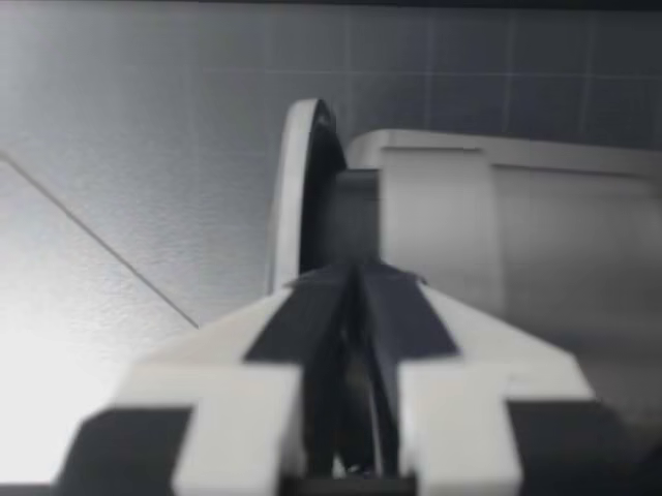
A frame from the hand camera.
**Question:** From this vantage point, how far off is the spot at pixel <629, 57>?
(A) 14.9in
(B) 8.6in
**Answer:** A

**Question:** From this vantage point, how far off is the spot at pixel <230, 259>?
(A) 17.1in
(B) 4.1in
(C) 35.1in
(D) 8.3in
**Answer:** A

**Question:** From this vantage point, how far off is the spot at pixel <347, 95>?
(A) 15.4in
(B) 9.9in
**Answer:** A

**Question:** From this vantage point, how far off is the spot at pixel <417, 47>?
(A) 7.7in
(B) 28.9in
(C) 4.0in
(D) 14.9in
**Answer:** D

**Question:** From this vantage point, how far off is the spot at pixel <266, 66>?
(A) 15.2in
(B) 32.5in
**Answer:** A

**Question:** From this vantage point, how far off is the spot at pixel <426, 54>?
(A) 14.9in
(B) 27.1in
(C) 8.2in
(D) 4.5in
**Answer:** A

